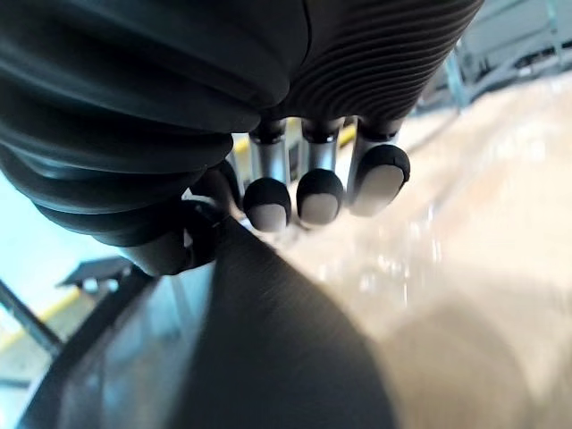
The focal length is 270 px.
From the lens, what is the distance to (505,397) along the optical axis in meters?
0.09

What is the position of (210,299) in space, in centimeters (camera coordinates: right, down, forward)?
(-2.2, 2.4, 8.7)

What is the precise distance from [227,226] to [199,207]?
0.038 ft

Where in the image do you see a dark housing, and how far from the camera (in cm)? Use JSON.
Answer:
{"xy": [269, 357], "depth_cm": 6.6}

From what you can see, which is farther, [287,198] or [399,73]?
[287,198]

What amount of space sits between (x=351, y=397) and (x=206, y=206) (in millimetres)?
70

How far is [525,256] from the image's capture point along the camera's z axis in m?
0.12

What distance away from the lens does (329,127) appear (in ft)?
0.35

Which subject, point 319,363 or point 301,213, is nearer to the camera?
point 319,363

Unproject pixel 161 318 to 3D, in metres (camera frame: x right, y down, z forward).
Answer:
(-0.043, 0.035, 0.100)

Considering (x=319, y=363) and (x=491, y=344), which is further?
(x=491, y=344)

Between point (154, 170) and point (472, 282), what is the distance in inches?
5.69

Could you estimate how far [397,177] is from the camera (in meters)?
0.10

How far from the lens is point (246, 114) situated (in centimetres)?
6.6

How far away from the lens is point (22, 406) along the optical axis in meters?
0.12

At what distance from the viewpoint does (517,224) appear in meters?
0.14

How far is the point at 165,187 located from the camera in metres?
0.07

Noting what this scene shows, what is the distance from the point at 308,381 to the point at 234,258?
0.04 m
